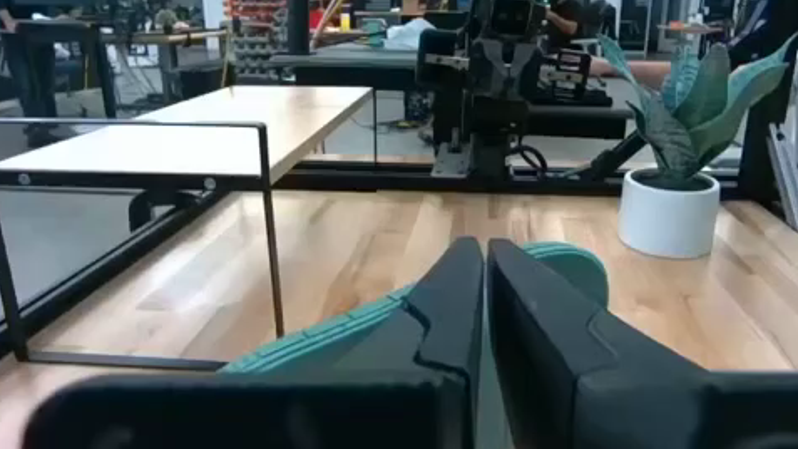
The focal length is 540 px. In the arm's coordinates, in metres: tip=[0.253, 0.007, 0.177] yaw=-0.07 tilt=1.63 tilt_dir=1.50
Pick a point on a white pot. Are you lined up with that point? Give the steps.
White pot: pixel (668, 213)
Going straight down, the gripper lands: below the image
Error right in the image ≈ 0.189 m
Error up in the image ≈ 0.332 m
Image right, in the arm's axes = (cos(yaw), sin(yaw)) = (cos(-0.07), sin(-0.07)) = (0.998, -0.070)
Image up, in the arm's axes = (-sin(yaw), cos(yaw)) = (0.070, 0.998)
Move = error right · image right + error up · image up = 0.189 · (0.998, -0.070) + 0.332 · (0.070, 0.998) = (0.212, 0.318) m
Goal = tip + move = (0.253, 0.007) + (0.212, 0.318) = (0.465, 0.325) m
Distance to move = √(0.212² + 0.318²) = 0.382 m
Lined up (within 0.02 m)? 0.382 ≥ 0.02, so no
